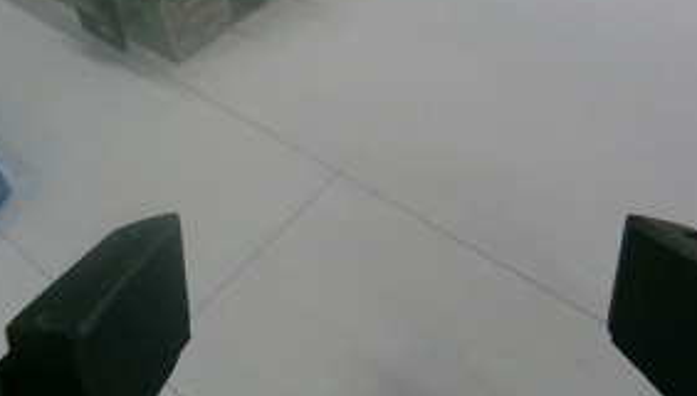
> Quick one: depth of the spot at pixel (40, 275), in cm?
17.7 cm
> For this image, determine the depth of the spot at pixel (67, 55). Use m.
0.251 m
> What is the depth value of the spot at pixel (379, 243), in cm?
18.2 cm
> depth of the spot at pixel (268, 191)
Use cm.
19.7 cm
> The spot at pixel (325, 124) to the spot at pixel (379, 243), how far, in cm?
6.1 cm
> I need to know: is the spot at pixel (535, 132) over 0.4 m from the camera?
No
